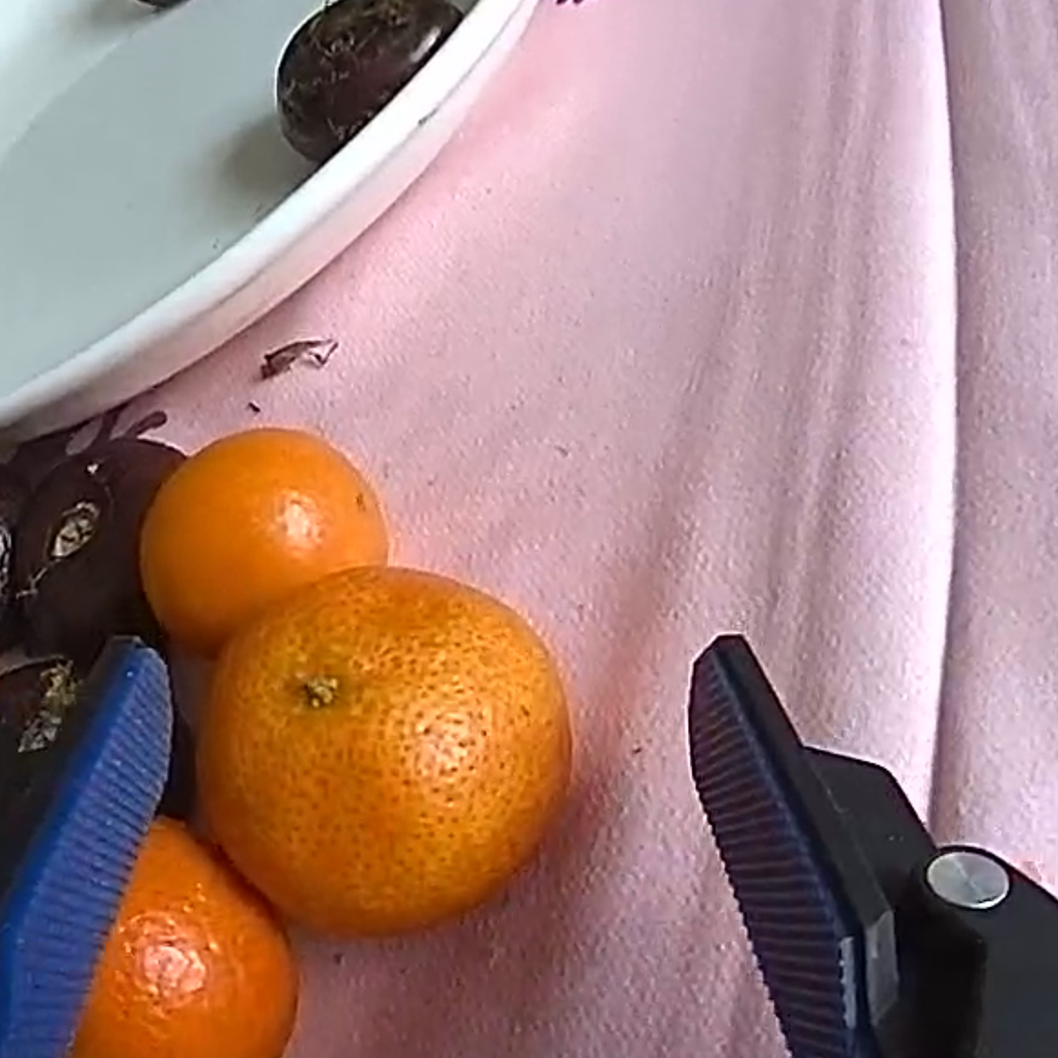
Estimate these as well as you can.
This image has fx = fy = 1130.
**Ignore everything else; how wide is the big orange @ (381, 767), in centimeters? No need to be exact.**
Roughly 4 centimeters

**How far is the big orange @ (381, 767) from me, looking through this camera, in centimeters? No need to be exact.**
Roughly 12 centimeters

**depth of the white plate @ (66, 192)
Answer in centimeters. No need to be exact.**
Roughly 29 centimeters

